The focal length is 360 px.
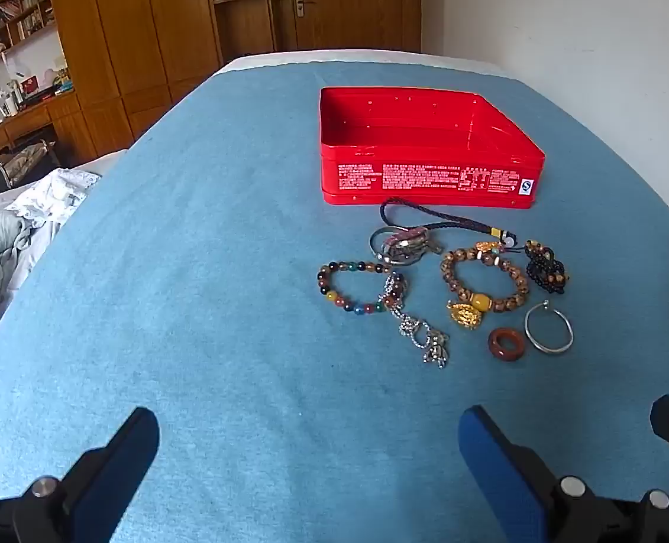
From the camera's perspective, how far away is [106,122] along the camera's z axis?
6.710 ft

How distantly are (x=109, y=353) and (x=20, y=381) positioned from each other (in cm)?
10.1

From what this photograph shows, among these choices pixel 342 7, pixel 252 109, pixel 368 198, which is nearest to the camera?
pixel 368 198

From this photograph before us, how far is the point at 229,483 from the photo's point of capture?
0.175 meters

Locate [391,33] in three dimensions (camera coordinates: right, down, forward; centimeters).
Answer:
(45.5, -181.6, 231.3)

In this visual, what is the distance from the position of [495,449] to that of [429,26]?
271.8 centimetres

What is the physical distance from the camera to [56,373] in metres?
0.224

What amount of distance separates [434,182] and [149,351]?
30.5 cm

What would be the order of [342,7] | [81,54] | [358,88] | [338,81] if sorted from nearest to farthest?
[358,88] → [338,81] → [81,54] → [342,7]

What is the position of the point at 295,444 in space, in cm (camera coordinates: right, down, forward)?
(-2.2, 10.0, 19.3)

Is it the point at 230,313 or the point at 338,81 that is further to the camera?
the point at 338,81

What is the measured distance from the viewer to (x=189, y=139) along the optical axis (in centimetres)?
54.6

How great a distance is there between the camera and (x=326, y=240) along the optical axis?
1.082ft

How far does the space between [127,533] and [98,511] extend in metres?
0.149

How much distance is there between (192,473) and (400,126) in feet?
1.748

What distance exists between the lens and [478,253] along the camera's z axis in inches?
12.08

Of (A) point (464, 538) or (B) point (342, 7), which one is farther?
(B) point (342, 7)

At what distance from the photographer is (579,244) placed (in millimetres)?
331

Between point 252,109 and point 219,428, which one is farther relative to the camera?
point 252,109

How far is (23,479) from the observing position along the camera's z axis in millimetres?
155

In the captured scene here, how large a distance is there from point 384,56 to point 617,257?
39.70 inches

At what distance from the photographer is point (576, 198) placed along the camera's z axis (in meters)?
0.402

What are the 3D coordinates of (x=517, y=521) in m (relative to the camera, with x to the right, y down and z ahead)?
(0.044, 0.055, 0.061)
